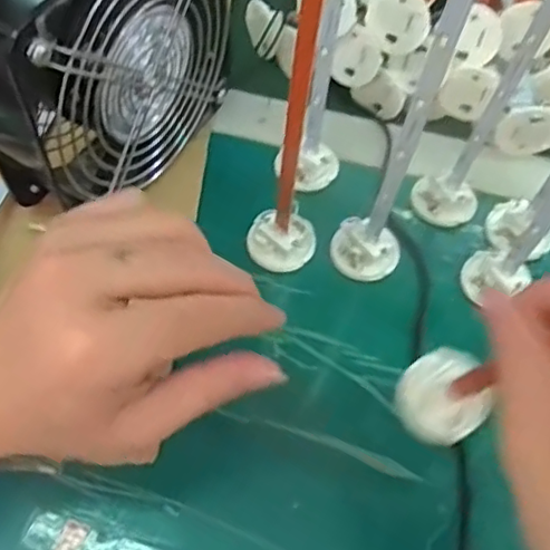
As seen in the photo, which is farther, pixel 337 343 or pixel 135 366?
pixel 337 343

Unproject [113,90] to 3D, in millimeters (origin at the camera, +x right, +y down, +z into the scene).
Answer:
(-78, -89, 312)

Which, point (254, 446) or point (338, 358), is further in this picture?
point (338, 358)

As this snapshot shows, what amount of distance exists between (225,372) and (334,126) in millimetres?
242

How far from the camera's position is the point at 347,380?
1.139ft

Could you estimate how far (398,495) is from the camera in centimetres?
30.9

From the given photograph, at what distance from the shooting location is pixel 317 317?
368 mm

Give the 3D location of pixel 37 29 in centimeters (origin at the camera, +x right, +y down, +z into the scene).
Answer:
(-9.3, -9.6, 25.1)

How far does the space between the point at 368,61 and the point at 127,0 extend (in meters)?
0.178

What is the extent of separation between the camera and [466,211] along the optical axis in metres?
0.403

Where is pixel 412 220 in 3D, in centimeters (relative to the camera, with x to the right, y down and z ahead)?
(8.3, -3.3, 40.0)

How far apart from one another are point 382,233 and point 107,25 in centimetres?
18.1

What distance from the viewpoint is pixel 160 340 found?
0.221 metres

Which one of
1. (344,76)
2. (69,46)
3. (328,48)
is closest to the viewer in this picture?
(69,46)

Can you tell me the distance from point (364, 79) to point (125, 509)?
0.966 feet

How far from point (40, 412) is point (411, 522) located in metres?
0.179

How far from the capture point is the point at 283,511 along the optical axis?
312 mm

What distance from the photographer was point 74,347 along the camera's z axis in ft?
0.662

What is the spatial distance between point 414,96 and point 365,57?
0.042 m

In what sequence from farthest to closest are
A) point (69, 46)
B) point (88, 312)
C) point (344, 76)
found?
1. point (344, 76)
2. point (69, 46)
3. point (88, 312)

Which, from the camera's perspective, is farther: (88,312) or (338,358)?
(338,358)

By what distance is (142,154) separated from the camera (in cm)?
36.2

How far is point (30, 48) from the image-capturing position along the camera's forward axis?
25.0 centimetres
